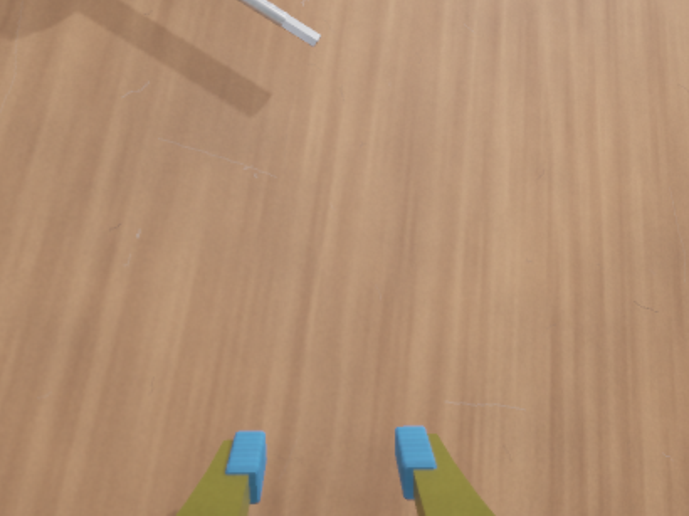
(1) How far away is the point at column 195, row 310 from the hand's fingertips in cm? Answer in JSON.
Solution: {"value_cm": 4.3}
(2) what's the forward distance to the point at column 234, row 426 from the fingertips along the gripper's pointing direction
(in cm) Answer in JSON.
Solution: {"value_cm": 0.8}
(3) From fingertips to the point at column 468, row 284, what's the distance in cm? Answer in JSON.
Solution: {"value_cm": 6.0}
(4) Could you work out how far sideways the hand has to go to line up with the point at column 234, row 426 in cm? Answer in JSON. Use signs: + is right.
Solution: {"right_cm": -2.1}
